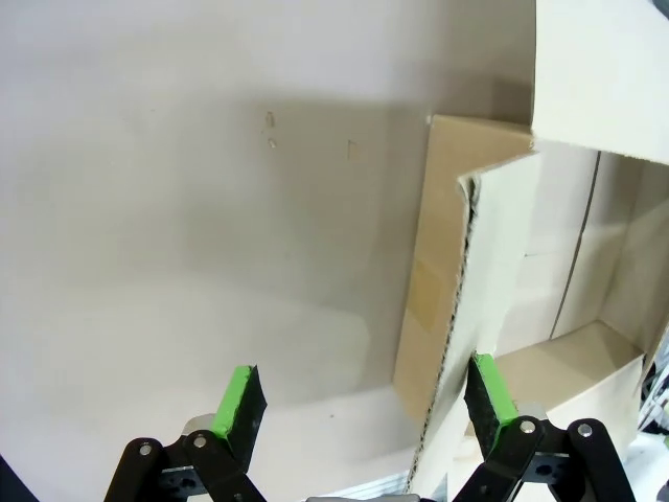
> In terms of distance from the camera, by what margin does pixel [144, 320] exceed pixel [291, 70] in mm? No need to be exact.
35 millimeters.
> In terms of depth, which comes first from the camera: pixel [401, 213] or pixel [178, 96]?
Pixel [178, 96].
> Estimate the distance between the camera and pixel [64, 267]. (Unit: mm) No need to be exact.
211 millimeters.
> depth from camera for pixel [76, 435]
(Unit: mm) No need to be exact.
266 millimeters.
> Find the distance between pixel [574, 318] and the camera. (Unit: mm) No need to be exact.
423 millimeters.
